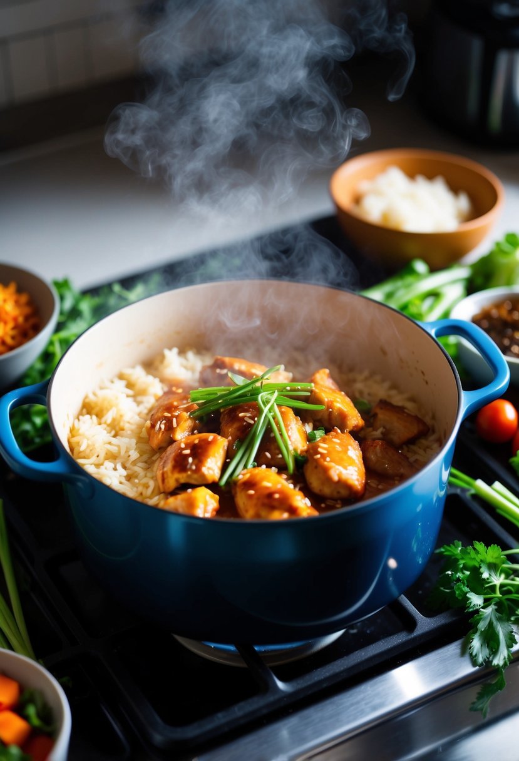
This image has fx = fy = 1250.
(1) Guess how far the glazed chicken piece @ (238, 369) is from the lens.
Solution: 80.8cm
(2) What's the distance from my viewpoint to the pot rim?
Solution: 63.8cm
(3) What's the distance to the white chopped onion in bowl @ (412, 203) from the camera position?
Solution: 109.0cm
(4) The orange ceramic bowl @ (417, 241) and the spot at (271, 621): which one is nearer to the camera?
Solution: the spot at (271, 621)
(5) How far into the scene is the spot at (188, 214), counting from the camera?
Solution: 121.7cm
